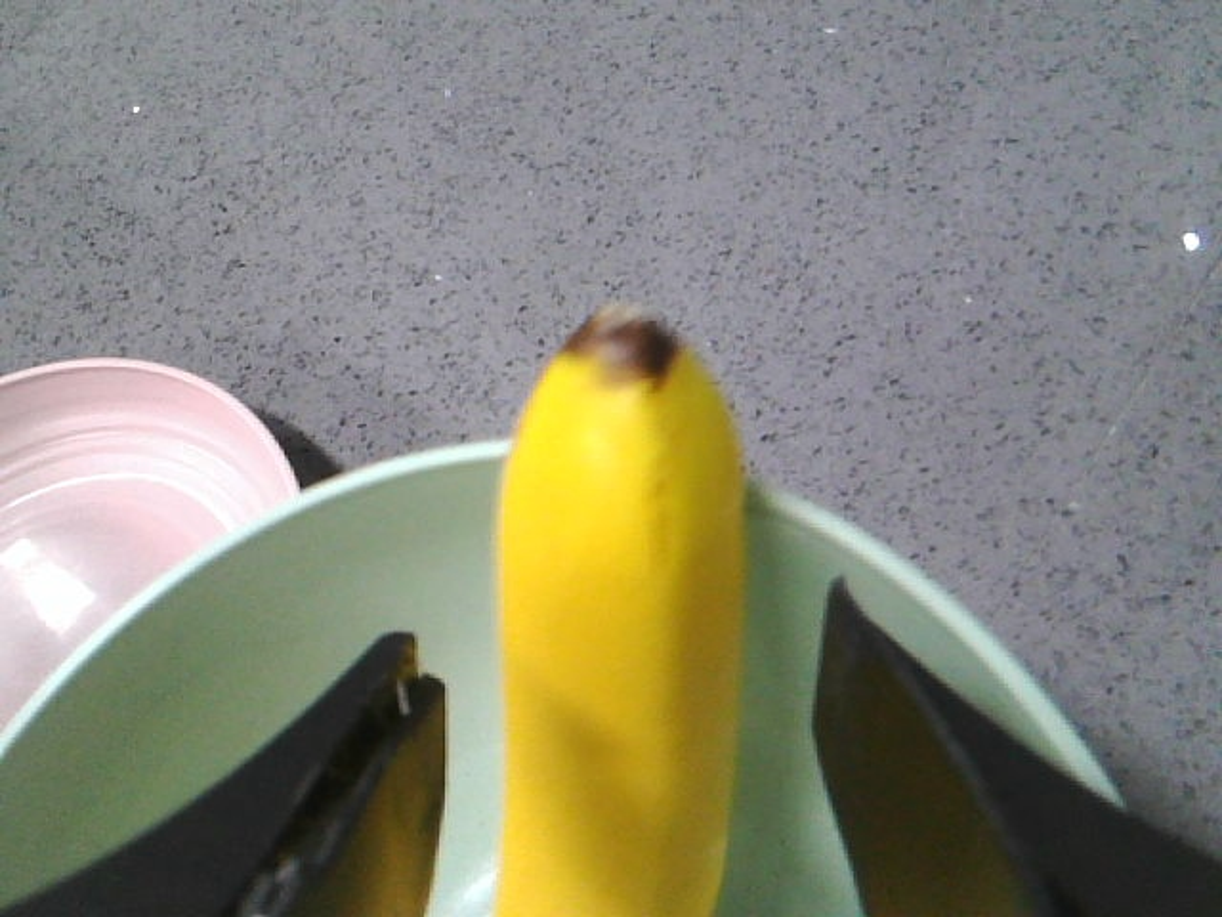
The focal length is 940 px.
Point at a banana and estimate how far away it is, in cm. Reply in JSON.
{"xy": [621, 568], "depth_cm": 13.3}
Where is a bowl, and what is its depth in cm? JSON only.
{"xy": [214, 658], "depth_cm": 18.8}
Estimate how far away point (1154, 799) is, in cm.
21.5
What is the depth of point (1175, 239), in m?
0.29
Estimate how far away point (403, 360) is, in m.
0.32
